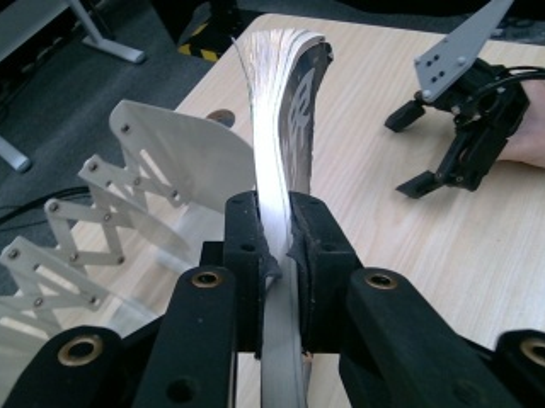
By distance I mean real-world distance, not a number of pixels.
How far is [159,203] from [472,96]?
0.353 m

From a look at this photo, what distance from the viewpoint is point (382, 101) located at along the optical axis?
0.481m

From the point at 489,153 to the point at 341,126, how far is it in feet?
0.573

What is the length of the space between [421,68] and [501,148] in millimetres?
102

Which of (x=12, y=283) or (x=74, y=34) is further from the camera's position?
(x=74, y=34)

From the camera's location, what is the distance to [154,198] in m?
0.468

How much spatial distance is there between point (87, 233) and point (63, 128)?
1.468 m

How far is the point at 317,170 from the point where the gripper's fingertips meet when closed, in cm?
33.6

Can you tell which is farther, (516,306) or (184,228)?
(184,228)

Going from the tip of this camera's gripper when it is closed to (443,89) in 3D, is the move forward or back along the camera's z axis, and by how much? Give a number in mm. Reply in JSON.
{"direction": "forward", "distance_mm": 203}

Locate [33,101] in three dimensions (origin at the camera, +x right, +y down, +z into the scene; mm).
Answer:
(-1278, -552, 1848)

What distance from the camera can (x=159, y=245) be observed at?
415 millimetres

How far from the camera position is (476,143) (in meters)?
0.341

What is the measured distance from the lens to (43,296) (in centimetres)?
31.1

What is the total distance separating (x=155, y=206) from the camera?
46.1cm

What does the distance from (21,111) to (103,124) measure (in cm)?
61.4

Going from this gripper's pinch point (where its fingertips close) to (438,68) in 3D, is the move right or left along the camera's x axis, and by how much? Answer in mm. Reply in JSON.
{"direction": "right", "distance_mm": 139}

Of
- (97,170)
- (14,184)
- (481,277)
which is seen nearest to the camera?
(97,170)

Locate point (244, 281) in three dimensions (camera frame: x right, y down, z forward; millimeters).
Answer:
(-6, 16, 78)

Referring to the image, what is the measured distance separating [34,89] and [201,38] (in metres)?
0.995

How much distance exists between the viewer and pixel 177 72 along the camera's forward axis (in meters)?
1.671

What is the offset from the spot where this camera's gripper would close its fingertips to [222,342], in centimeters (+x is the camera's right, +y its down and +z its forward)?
(-0.8, 1.4, -5.8)

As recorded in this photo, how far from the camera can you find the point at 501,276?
34.4cm

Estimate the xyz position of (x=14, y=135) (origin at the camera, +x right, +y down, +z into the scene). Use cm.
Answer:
(-129.2, -34.6, 172.4)

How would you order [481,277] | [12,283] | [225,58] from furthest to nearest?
1. [12,283]
2. [225,58]
3. [481,277]

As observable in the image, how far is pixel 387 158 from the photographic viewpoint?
17.12 inches

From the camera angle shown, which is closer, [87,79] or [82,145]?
[82,145]
